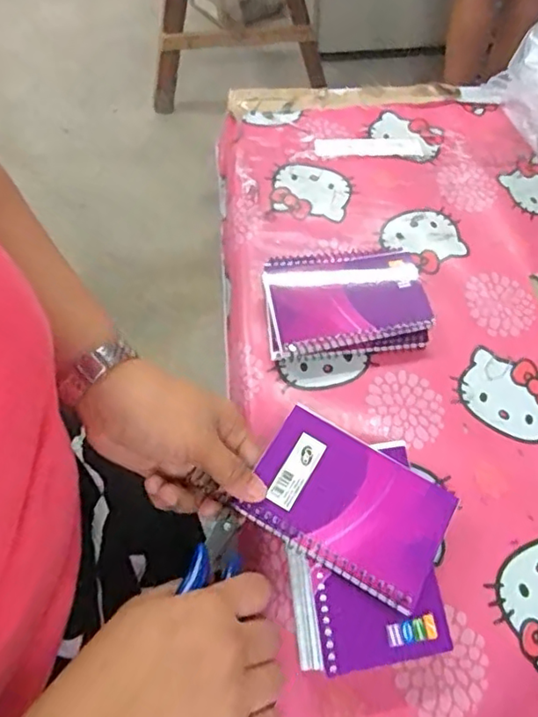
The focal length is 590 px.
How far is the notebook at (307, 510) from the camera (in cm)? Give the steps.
Edges: (193, 474), (415, 608)
True span ≈ 17.4 cm
Span in the image = √((415 - 193)² + (608 - 474)²) = 259 px
Depth = focal length × true span / span in the image = 590 × 17.4 / 259 = 39.6 cm
